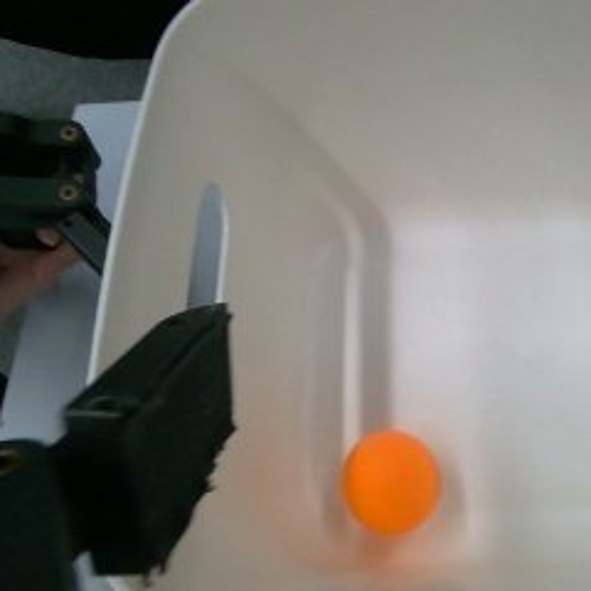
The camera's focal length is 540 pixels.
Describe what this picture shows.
A black gripper finger reaches over the side of a pale plastic bin that has an orange ball in it, with another black device and part of a hand outside the bin on the left.
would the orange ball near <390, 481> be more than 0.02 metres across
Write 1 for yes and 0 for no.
1
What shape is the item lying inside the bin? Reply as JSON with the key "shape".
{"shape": "sphere"}
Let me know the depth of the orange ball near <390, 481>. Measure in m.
0.214 metres
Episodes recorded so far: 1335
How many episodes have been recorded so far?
1335 episodes
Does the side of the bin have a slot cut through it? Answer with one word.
Yes
